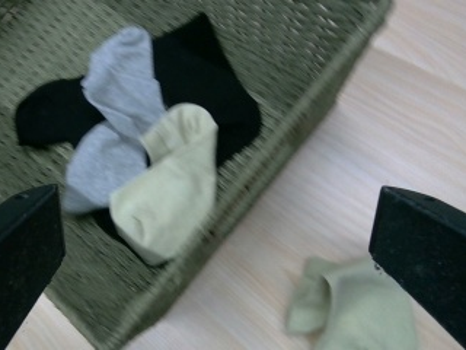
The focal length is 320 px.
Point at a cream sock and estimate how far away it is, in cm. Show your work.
Location: (163, 204)
Edge pixels: (135, 250), (209, 115)
Size in pixels = √((209 − 135)² + (250 − 115)²) = 154 px
Actual size ≈ 13.5 cm
Distance = focal length × actual size / size in pixels = 320 × 13.5 / 154 = 28.1 cm
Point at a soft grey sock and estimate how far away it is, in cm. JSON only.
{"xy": [120, 85], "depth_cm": 30.8}
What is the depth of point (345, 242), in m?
0.262
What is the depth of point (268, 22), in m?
0.264
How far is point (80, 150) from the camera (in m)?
0.291
